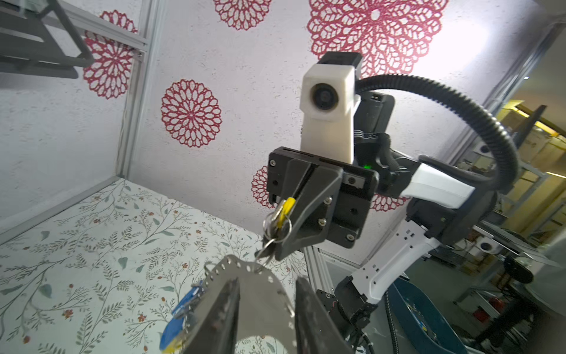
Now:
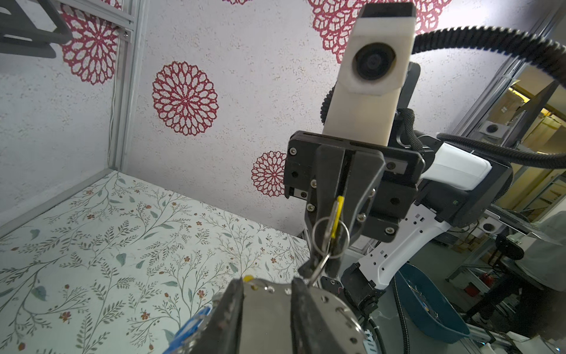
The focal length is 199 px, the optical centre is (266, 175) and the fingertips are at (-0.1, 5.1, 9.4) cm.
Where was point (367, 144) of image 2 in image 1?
[332, 161]
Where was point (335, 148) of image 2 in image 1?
[303, 162]
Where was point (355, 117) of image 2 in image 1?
[321, 138]
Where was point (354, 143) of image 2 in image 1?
[322, 159]
